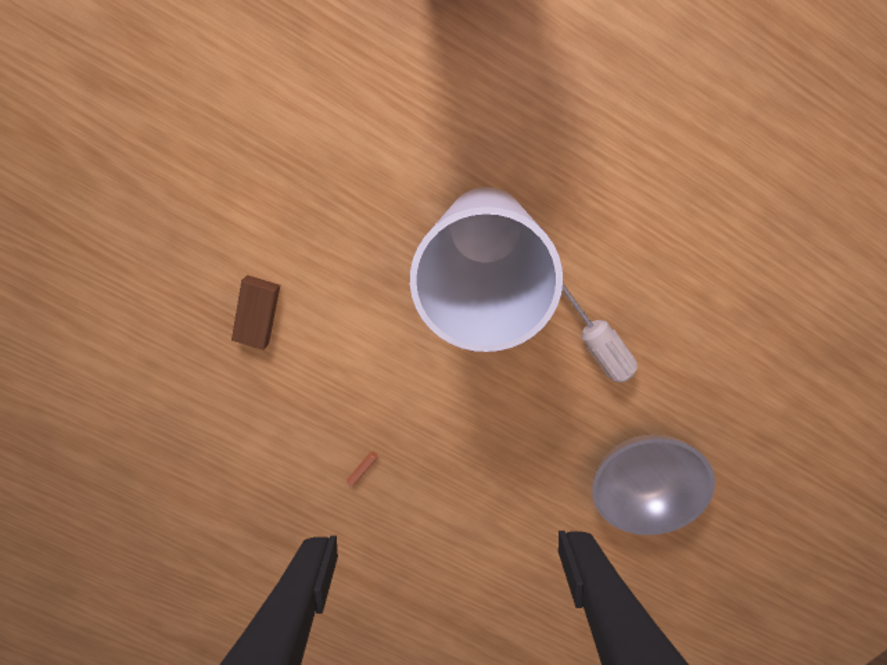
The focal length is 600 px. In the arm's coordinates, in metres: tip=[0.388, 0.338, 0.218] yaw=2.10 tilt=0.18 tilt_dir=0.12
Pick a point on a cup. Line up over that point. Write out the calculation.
Cup: at (485, 273)
Spot straight below the gripper: (471, 238)
Offset right in the picture ≈ 0.009 m
Offset up in the picture ≈ -0.017 m
Picture right, in the arm's axes = (cos(yaw), sin(yaw)) = (cos(2.10), sin(2.10)) = (-0.505, 0.863)
Picture up, in the arm's axes = (-sin(yaw), cos(yaw)) = (-0.863, -0.505)
Move = offset right * picture right + offset up * picture up = 0.009 * (-0.505, 0.863) + (-0.017) * (-0.863, -0.505) = (0.010, 0.016) m
Target = tip + move = (0.388, 0.338) + (0.010, 0.016) = (0.398, 0.354) m
Distance to move = sqrt(0.010^2 + 0.016^2) = 0.019 m
Lined up already (within 0.02 m)? 0.019 < 0.02, so yes
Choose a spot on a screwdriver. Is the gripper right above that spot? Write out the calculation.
Screwdriver: at (606, 345)
Spot straight below the gripper: (471, 238)
Offset right in the picture ≈ 0.081 m
Offset up in the picture ≈ -0.063 m
Picture right, in the arm's axes = (cos(yaw), sin(yaw)) = (cos(2.10), sin(2.10)) = (-0.505, 0.863)
Picture up, in the arm's axes = (-sin(yaw), cos(yaw)) = (-0.863, -0.505)
Move = offset right * picture right + offset up * picture up = 0.081 * (-0.505, 0.863) + (-0.063) * (-0.863, -0.505) = (0.013, 0.102) m
Target = tip + move = (0.388, 0.338) + (0.013, 0.102) = (0.401, 0.440) m
Distance to move = sqrt(0.013^2 + 0.102^2) = 0.103 m
Lined up (within 0.02 m)? 0.103 >= 0.02, so no
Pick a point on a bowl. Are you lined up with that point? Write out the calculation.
Bowl: at (653, 485)
Spot straight below the gripper: (471, 238)
Offset right in the picture ≈ 0.128 m
Offset up in the picture ≈ -0.178 m
Picture right, in the arm's axes = (cos(yaw), sin(yaw)) = (cos(2.10), sin(2.10)) = (-0.505, 0.863)
Picture up, in the arm's axes = (-sin(yaw), cos(yaw)) = (-0.863, -0.505)
Move = offset right * picture right + offset up * picture up = 0.128 * (-0.505, 0.863) + (-0.178) * (-0.863, -0.505) = (0.089, 0.200) m
Target = tip + move = (0.388, 0.338) + (0.089, 0.200) = (0.477, 0.538) m
Distance to move = sqrt(0.089^2 + 0.200^2) = 0.219 m
Lined up (within 0.02 m)? 0.219 >= 0.02, so no
